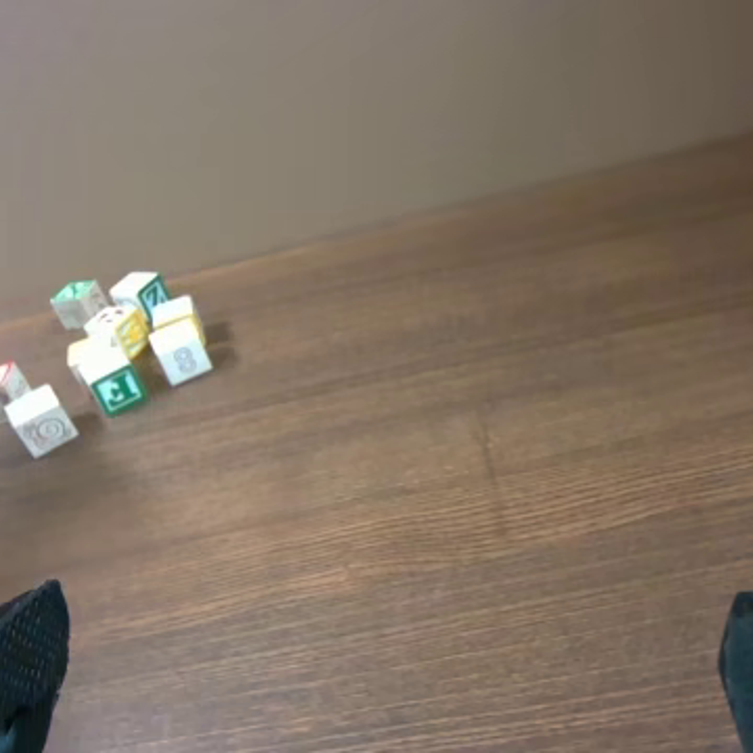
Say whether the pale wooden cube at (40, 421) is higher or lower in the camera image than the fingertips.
higher
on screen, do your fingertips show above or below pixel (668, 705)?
above
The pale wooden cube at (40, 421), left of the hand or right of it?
left
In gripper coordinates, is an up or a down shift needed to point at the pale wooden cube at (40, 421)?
down
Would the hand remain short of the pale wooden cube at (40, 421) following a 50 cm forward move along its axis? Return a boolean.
false
